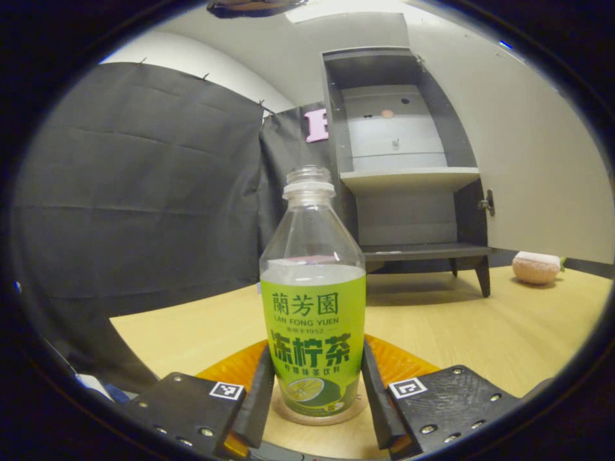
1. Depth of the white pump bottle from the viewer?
no white pump bottle in this image
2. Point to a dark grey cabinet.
(405, 160)
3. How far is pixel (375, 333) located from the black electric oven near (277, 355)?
not in the image
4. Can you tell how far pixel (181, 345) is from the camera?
240 mm
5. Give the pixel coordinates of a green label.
(313, 301)
